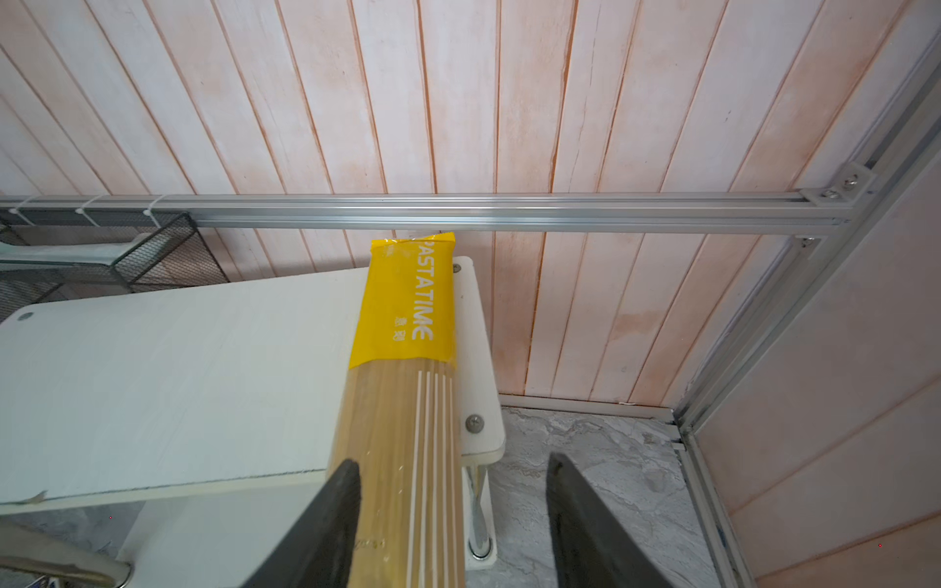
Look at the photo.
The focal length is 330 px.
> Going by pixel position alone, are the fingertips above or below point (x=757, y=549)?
Above
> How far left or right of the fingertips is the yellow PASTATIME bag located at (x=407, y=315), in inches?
left: 1.2
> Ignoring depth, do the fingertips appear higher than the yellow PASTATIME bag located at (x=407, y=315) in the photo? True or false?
False
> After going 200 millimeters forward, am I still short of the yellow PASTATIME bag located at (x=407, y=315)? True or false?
False
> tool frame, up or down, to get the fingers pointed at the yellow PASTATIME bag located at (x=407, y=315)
down
